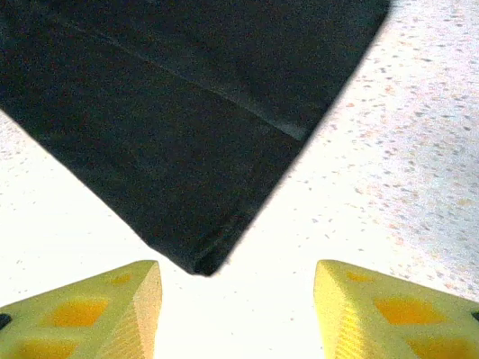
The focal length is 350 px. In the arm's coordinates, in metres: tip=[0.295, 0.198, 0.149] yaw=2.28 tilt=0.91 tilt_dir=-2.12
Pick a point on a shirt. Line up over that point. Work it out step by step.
Shirt: pixel (167, 89)
Going straight down, the gripper lands at: (322, 285)
Error right in the image: about -0.114 m
Error up in the image: about 0.161 m
Image right, in the arm's axes = (cos(yaw), sin(yaw)) = (cos(2.28), sin(2.28)) = (-0.651, 0.759)
Image up, in the arm's axes = (-sin(yaw), cos(yaw)) = (-0.759, -0.651)
Move = error right * image right + error up * image up = -0.114 * (-0.651, 0.759) + 0.161 * (-0.759, -0.651) = (-0.048, -0.191) m
Goal = tip + move = (0.295, 0.198) + (-0.048, -0.191) = (0.247, 0.007) m
Length of the move = sqrt((-0.048)^2 + (-0.191)^2) = 0.197 m
Already lined up (within 0.02 m)? 0.197 >= 0.02, so no
